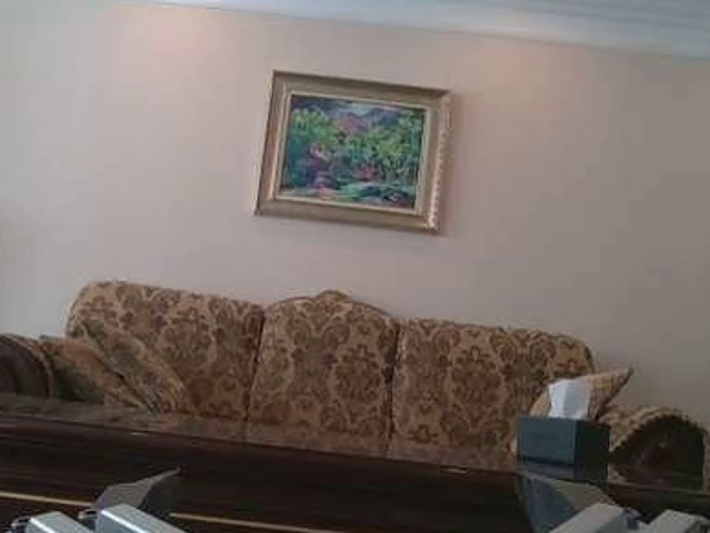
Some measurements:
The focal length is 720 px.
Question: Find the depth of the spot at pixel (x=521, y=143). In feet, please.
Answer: About 10.6 ft.

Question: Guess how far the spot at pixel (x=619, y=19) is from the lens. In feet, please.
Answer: About 11.0 ft.

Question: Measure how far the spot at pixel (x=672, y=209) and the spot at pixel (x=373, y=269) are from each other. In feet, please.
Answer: About 4.4 ft.

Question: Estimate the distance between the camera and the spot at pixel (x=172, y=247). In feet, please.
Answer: About 10.0 ft.

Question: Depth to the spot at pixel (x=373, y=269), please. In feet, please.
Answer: About 10.1 ft.

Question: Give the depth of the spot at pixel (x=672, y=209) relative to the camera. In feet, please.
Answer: About 10.5 ft.

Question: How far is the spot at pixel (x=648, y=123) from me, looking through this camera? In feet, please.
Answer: About 10.7 ft.

